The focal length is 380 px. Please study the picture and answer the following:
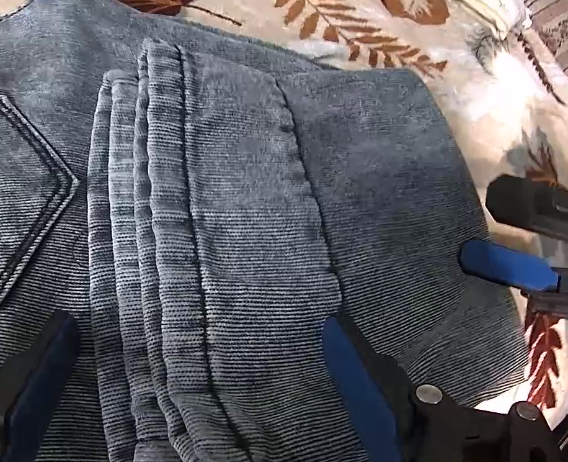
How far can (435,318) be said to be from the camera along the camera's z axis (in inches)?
5.99

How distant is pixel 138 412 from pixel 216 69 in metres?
0.136

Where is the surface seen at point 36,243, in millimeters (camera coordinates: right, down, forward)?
(-82, 5, 108)

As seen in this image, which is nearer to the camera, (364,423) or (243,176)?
(364,423)

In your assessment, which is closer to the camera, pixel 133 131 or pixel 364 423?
pixel 364 423

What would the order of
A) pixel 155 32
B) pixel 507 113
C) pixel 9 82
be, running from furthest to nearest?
pixel 507 113 → pixel 155 32 → pixel 9 82

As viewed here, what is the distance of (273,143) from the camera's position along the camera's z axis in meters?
0.153

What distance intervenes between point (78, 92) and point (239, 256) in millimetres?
101

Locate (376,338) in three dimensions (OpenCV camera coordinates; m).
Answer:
(0.036, 0.040, 0.138)

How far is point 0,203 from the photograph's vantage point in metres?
0.106

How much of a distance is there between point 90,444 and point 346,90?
202mm

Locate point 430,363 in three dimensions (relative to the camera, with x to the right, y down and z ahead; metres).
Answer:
(0.061, 0.052, 0.139)

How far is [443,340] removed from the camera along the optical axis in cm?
14.7

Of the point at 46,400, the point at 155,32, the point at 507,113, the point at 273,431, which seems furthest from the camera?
the point at 507,113

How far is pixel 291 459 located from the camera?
0.099m

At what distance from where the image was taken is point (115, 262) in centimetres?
11.6

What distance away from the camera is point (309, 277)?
0.444ft

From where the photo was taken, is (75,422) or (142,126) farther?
(142,126)

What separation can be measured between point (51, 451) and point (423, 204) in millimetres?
178

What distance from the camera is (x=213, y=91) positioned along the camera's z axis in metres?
0.146

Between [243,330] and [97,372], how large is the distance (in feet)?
0.155

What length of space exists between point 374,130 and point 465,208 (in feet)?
0.206

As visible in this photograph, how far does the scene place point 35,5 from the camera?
147mm
